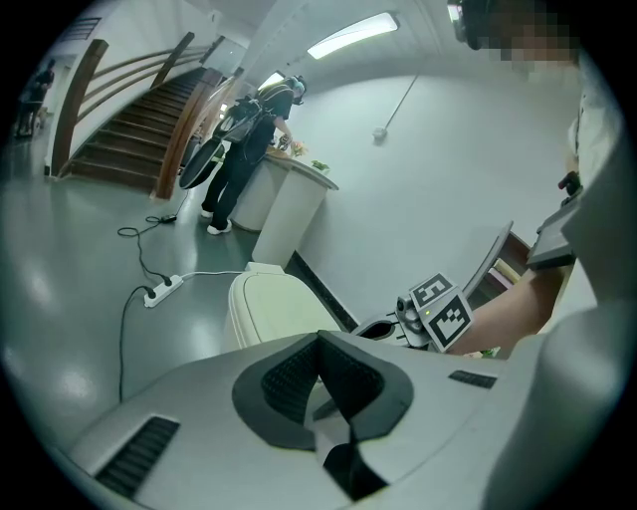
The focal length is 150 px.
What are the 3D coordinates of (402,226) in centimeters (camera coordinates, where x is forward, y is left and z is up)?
(87.5, -52.5, 17.4)

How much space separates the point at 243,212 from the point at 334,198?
0.943 meters

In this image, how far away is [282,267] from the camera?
45.99 inches

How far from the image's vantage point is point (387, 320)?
0.230 meters

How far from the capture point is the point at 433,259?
736 millimetres

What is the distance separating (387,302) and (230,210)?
4.527ft

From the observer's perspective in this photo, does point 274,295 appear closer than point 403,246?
Yes

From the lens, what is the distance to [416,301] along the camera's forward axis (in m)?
0.188

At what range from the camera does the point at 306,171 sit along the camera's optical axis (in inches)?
33.17

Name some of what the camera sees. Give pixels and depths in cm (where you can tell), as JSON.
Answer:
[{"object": "staircase", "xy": [130, 120]}, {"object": "person", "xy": [245, 149], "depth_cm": 91.5}]

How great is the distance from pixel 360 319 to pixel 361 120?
1782 mm

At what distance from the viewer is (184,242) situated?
2.752 feet

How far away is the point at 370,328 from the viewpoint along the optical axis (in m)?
0.237

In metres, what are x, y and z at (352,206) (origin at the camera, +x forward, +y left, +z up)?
(1.141, -0.260, 0.375)

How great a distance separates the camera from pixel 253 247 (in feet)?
4.260

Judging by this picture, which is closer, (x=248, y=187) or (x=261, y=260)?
(x=261, y=260)

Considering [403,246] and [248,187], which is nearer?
[403,246]

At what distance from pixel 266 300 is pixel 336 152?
5.014 ft
